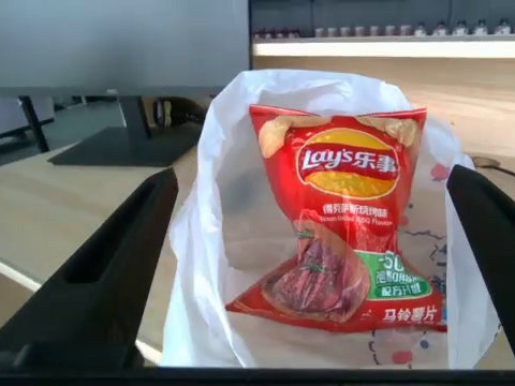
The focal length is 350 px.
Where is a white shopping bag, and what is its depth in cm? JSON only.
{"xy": [232, 235], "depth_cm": 35.2}
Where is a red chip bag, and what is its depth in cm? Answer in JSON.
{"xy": [347, 288], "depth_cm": 23.7}
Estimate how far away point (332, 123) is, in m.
0.291
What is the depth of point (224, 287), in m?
0.244
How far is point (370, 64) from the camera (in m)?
0.539
